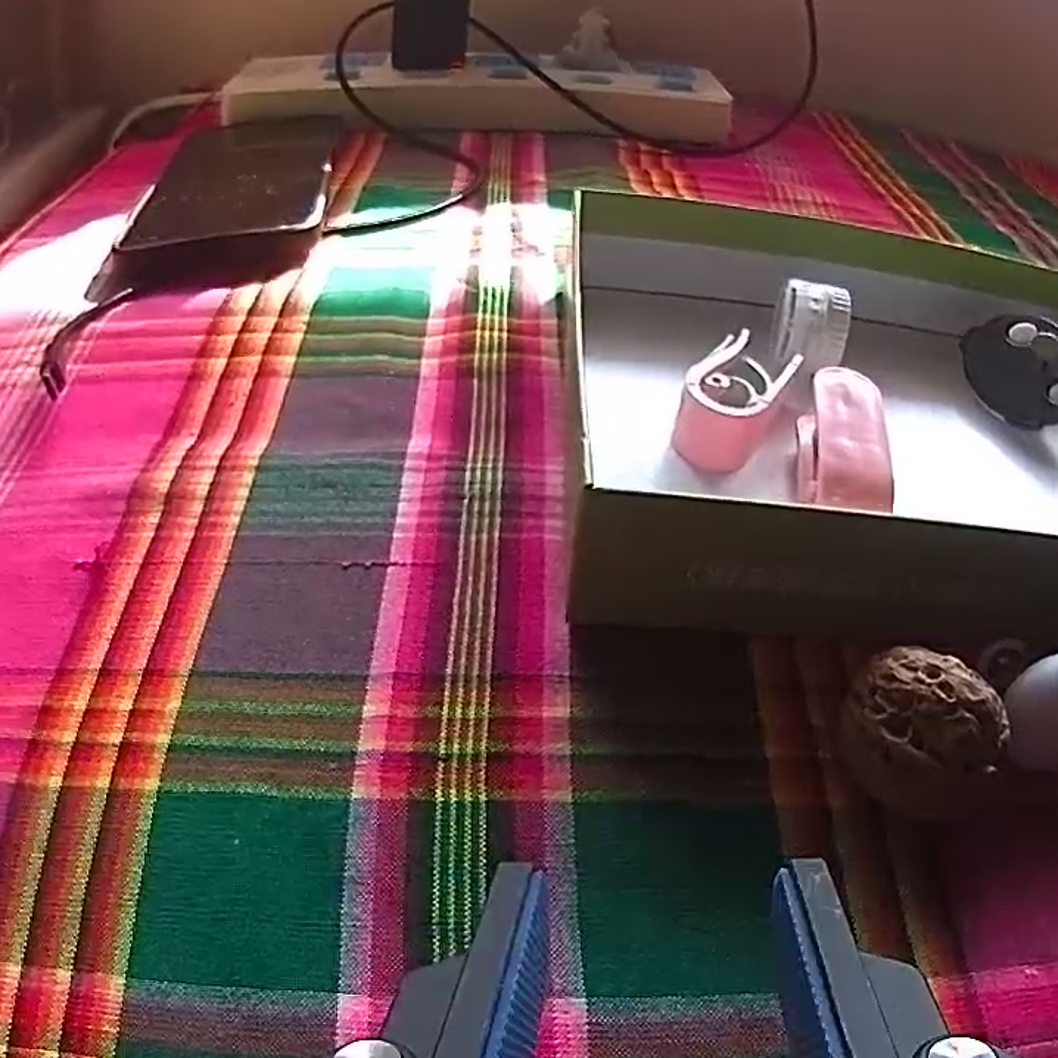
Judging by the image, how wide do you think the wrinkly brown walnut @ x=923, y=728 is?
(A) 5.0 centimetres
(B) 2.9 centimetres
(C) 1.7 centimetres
B
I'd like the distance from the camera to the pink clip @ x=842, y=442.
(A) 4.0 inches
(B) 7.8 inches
B
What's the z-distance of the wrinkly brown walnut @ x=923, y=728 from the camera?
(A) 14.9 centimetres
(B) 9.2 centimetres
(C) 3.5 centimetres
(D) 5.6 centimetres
A
